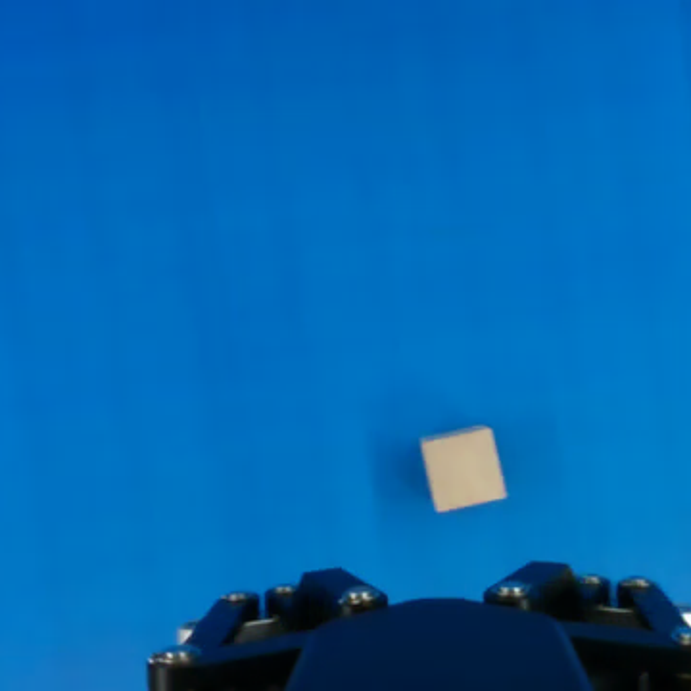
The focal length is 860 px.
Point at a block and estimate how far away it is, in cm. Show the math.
Position in the image: (457, 452)
Endpoints: (455, 433), (471, 506)
Size in the image = sqrt((471 - 455)^2 + (506 - 433)^2) = 75 px
Actual size ≈ 3.3 cm
Distance from the camera = focal length * actual size / size in the image = 860 * 3.3 / 75 = 37.8 cm
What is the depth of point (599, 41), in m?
0.403
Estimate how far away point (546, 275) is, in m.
0.400
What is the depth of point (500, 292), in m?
0.399
